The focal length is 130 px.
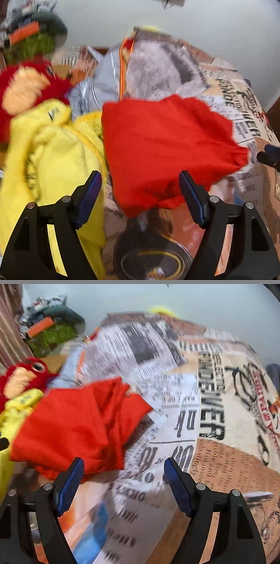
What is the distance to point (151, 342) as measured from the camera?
1.141 feet

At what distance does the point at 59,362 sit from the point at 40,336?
793mm

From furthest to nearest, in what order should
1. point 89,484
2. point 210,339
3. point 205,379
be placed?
point 210,339
point 205,379
point 89,484

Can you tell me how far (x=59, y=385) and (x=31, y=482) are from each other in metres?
0.310

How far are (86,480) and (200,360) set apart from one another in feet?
1.331

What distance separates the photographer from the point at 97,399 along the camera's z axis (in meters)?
0.236

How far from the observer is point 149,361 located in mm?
350

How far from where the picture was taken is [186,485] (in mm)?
77

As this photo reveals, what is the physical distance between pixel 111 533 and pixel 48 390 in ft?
1.599

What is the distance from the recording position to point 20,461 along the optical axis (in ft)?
0.557

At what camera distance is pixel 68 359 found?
38.2 cm

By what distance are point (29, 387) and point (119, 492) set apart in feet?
1.596

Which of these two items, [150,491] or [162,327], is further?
[162,327]

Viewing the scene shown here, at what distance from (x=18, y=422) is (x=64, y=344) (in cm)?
81.1

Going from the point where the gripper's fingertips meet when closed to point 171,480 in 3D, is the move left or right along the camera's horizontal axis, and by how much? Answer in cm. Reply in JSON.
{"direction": "right", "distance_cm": 4.2}

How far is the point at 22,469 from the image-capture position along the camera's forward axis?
7.53 inches

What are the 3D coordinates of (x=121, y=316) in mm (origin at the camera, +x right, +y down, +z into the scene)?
(-51, -403, 372)

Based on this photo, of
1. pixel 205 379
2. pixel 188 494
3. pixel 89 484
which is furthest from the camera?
pixel 205 379

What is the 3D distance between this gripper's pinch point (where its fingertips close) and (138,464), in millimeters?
69

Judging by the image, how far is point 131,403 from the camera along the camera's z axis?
22.4cm

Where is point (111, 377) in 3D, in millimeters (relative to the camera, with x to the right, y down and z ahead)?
(-79, -135, 359)

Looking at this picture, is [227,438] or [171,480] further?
[227,438]

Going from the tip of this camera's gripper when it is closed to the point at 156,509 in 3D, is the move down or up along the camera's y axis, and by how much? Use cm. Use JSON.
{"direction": "down", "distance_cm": 6.5}

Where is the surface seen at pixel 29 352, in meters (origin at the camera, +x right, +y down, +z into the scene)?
(-1.220, -0.848, 0.946)

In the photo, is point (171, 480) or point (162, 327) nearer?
point (171, 480)

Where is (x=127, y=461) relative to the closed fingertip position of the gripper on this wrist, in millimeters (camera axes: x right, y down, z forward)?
(-4, 21, 79)

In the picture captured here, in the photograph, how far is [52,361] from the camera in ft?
1.847
